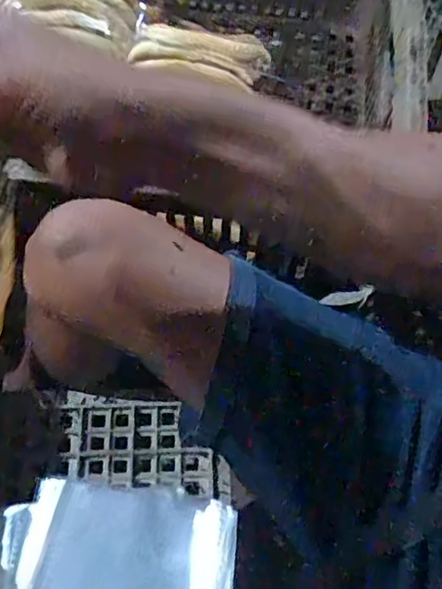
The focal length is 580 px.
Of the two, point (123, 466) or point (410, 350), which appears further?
point (123, 466)

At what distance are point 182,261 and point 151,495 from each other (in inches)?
8.00

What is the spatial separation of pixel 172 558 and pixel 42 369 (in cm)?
22.7

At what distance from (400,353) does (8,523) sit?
0.334m

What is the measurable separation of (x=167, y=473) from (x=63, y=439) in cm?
10.2

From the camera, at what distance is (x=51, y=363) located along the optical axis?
0.570 m

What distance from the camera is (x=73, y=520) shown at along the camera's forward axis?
455 millimetres

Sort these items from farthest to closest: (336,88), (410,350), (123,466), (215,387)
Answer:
(336,88)
(123,466)
(215,387)
(410,350)

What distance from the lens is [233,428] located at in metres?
0.431

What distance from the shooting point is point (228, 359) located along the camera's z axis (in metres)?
0.411

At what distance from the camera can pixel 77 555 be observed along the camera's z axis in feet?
1.470

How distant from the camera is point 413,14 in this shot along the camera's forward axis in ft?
2.655

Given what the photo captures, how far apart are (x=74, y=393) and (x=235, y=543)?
217 mm

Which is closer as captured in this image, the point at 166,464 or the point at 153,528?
the point at 153,528

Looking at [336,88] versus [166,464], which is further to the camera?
[336,88]

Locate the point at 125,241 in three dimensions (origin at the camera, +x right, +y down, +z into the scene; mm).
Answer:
(-63, -34, 384)

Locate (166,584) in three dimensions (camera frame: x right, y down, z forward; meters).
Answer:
(-0.042, 0.231, 0.451)

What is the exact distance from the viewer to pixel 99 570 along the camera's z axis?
1.468ft

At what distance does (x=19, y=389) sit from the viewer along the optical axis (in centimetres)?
57.3

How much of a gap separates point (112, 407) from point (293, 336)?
0.238 meters

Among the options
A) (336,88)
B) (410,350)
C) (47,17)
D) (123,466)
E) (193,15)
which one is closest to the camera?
(410,350)

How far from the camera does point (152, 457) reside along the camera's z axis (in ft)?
1.753

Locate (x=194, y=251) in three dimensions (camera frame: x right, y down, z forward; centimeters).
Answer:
(-1.7, -2.8, 39.5)
